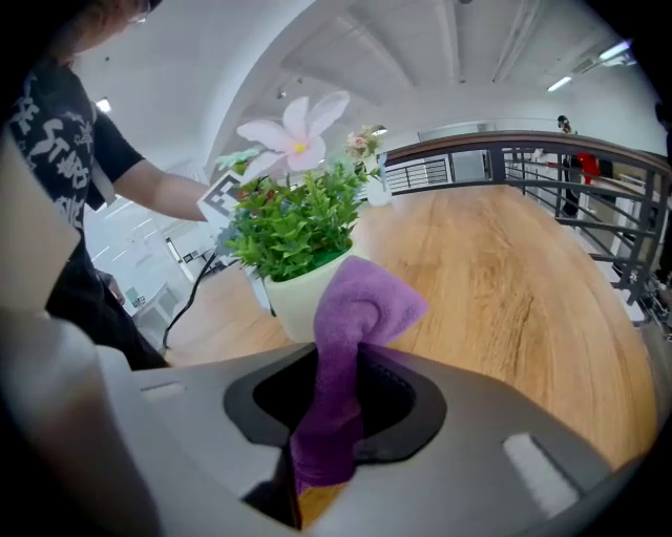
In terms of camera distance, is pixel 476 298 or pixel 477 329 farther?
pixel 476 298

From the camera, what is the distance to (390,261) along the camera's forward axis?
0.25 meters

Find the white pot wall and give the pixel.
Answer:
(299, 297)

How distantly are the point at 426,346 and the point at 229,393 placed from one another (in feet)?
0.46

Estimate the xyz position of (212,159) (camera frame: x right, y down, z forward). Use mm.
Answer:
(-2008, -1678, 1842)

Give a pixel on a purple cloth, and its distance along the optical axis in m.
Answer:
(350, 330), 0.097 m

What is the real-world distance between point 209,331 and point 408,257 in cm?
37.9

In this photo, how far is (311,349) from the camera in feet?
0.29

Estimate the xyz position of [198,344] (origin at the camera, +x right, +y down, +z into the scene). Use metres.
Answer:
(-0.249, 0.142, 0.210)

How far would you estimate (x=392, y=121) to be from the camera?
3.73m

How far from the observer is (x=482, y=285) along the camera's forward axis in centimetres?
14.2

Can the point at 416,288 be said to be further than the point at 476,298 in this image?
Yes

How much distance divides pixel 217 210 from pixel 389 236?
1.016 ft

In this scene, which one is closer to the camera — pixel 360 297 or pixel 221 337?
pixel 360 297

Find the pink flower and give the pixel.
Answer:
[294, 137]

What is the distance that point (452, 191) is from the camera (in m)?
0.52

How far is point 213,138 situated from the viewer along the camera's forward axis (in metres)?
1.43

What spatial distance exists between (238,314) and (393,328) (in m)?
0.28

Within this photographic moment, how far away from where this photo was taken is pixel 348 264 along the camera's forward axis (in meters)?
0.12

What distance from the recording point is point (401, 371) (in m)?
0.07
